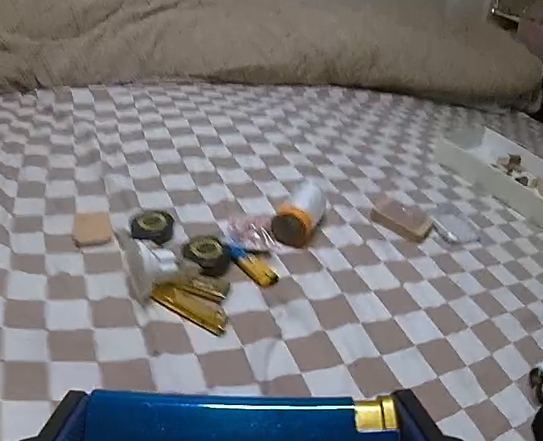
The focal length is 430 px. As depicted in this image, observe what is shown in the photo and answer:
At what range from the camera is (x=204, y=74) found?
0.932 m

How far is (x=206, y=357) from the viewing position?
0.322 metres

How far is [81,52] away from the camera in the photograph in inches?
32.19

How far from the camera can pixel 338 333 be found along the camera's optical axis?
36.3 cm

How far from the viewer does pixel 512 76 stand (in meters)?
1.176

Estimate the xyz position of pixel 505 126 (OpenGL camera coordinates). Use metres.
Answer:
(0.708, 0.305, -1.134)

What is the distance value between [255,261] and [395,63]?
856 millimetres

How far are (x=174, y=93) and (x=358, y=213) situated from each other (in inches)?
19.70

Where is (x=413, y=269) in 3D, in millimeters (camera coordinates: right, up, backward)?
(164, -52, -470)

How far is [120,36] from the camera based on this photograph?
85.8cm

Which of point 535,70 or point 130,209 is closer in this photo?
point 130,209

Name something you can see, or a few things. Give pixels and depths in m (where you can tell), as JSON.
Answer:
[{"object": "blue lighter", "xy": [240, 435], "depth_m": 0.100}, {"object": "beige duvet", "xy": [206, 38], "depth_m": 0.933}, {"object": "orange-capped white bottle", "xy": [299, 218], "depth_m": 0.450}, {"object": "long white tray", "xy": [517, 186], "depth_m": 0.658}, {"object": "clear case", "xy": [458, 228]}, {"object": "wooden block", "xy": [403, 218], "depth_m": 0.549}]

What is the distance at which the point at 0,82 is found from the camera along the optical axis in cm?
72.9

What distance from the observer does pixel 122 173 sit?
0.547 m

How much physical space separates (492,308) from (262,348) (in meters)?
0.275

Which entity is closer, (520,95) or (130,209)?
(130,209)

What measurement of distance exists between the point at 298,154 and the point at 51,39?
608 millimetres

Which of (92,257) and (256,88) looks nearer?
(92,257)
